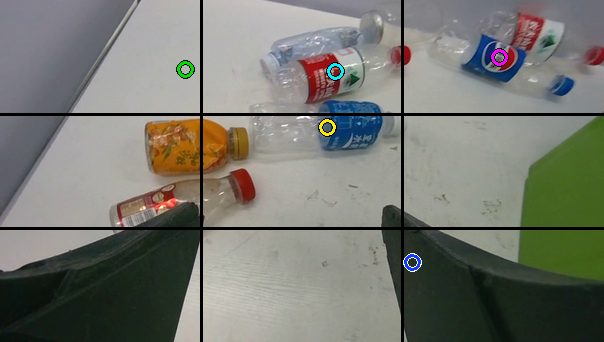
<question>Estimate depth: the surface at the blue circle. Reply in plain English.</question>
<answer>It's about 10.8 cm away.</answer>
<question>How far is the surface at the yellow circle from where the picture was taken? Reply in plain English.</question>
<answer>Maybe 38.7 cm.</answer>
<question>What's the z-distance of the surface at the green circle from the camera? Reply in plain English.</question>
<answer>47.3 cm from the camera.</answer>
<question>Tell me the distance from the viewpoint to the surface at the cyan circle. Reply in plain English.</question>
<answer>Looks like 42.3 cm.</answer>
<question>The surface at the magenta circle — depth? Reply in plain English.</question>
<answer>That's 49.3 cm.</answer>
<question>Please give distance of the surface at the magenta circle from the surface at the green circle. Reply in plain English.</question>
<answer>The distance is about 49.9 cm.</answer>
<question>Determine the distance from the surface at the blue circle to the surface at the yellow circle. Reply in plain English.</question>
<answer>Just about 29.3 cm.</answer>
